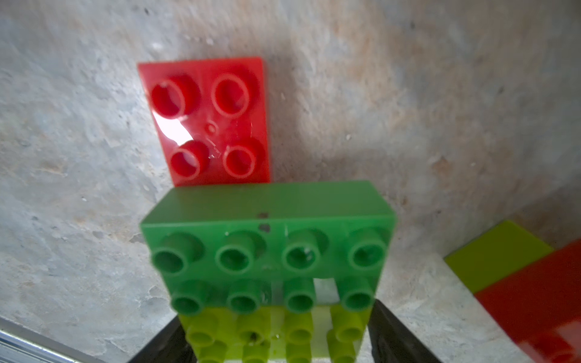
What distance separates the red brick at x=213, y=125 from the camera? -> Around 0.060 meters.
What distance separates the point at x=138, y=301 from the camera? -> Around 0.125 meters.
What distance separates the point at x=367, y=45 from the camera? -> Around 0.067 meters.
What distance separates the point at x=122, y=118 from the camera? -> Around 0.077 meters.
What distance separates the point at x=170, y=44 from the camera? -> Around 0.067 meters.
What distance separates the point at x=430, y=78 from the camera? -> Around 0.070 meters.
